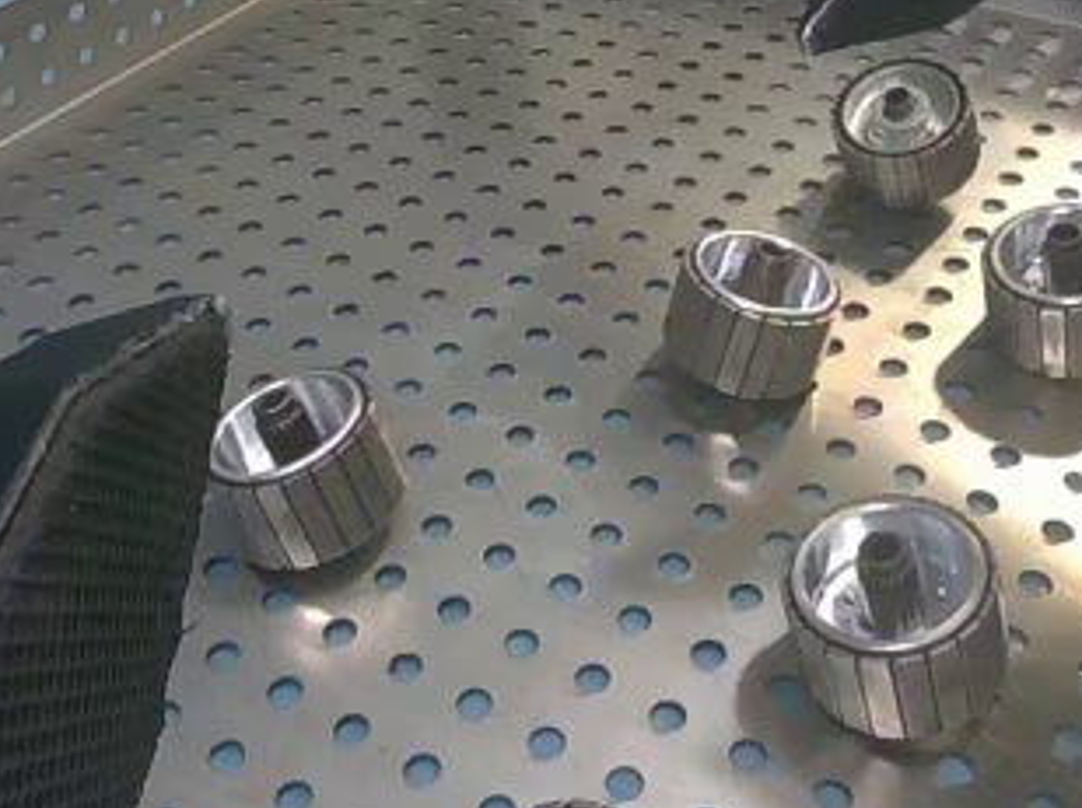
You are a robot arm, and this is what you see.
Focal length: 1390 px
1. In this image, is the metal roller @ (891,578) narrower than 5cm? Write 1 for yes and 0 for no.
1
2. Give me the range from the camera to the metal roller @ (891,578). Report lengths in centimeters.
23cm
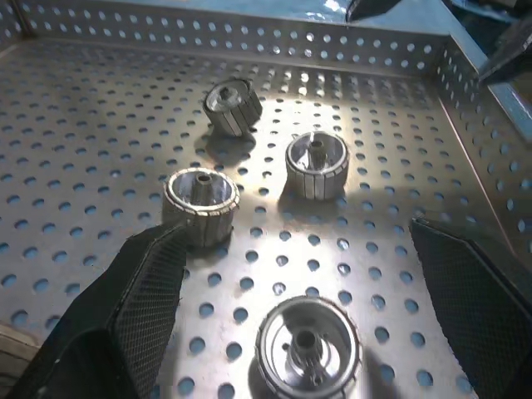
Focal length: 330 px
3. Give me the range from the camera to the metal roller @ (231,105). Report lengths in centimeters.
21cm
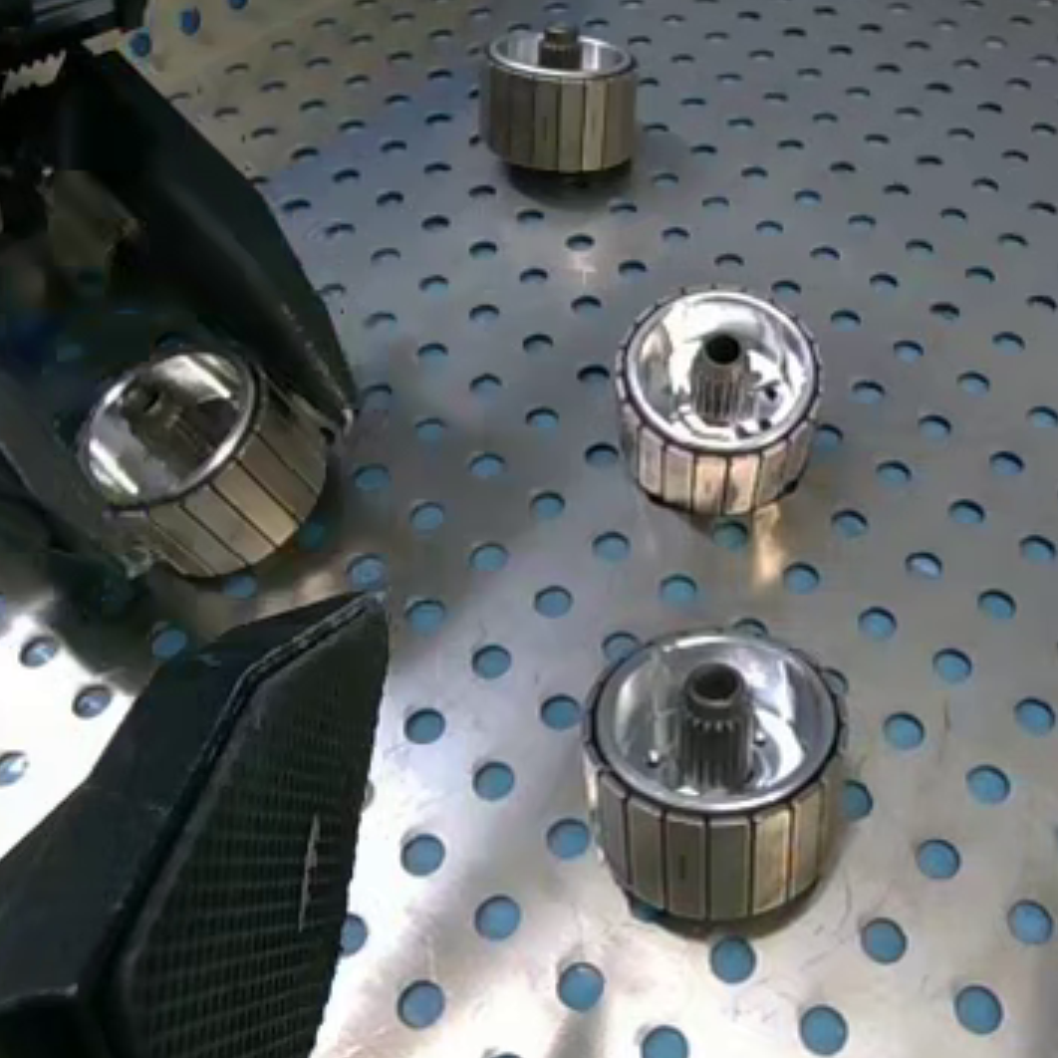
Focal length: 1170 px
4. Give me the range from the camera to the metal roller @ (712,742). Report lengths in centimeters.
16cm
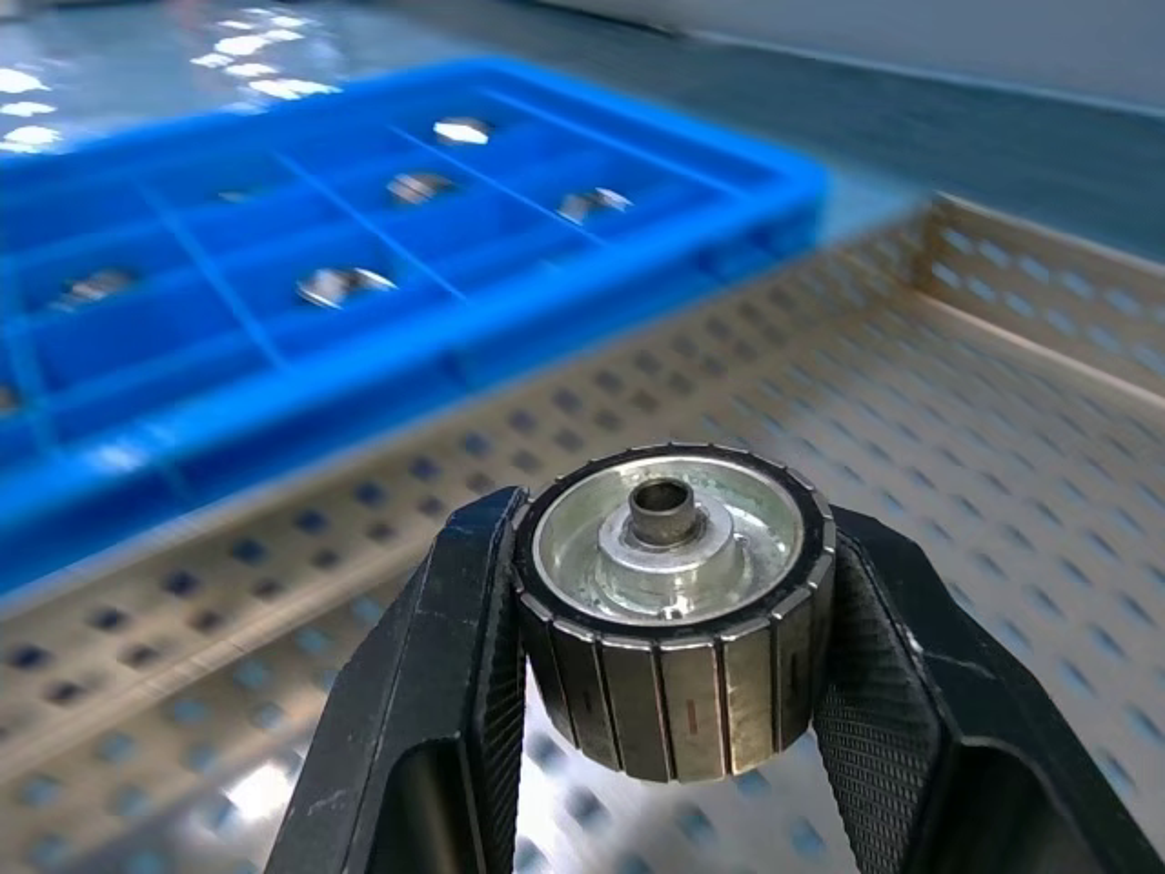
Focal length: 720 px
5. Give me the range from the camera to the metal roller. Report lengths in centimeters.
7cm
